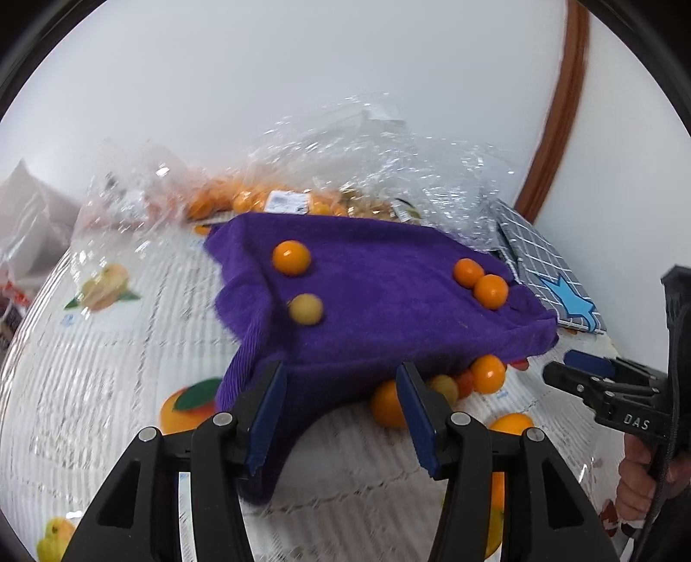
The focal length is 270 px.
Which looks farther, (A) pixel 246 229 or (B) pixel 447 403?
(A) pixel 246 229

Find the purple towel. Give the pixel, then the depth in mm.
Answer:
[380,298], 251 mm

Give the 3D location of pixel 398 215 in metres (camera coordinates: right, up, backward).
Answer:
(0.086, 0.127, -0.383)

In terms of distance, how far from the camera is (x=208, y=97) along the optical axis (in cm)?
28.2

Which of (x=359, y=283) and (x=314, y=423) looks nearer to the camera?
(x=314, y=423)

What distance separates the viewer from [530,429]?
64mm

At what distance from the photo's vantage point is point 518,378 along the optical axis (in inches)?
8.27

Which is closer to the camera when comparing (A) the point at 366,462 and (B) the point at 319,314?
(A) the point at 366,462

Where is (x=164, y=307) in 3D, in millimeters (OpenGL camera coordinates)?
(-146, -6, -183)

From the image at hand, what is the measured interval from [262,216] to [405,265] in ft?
0.579

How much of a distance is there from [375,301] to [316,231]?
0.113 m

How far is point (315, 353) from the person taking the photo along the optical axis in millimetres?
182

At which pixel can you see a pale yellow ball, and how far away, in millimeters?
(305, 308), 192 millimeters

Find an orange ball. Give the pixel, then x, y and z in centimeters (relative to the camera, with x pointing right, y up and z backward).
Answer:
[292, 258], at (-4.4, 3.6, -23.1)

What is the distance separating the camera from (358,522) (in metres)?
0.102

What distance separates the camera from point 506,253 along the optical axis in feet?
1.291

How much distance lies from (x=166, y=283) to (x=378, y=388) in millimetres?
203

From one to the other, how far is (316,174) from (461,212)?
23.7 cm

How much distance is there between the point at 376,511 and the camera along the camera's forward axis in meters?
0.108

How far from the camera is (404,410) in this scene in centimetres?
10.1
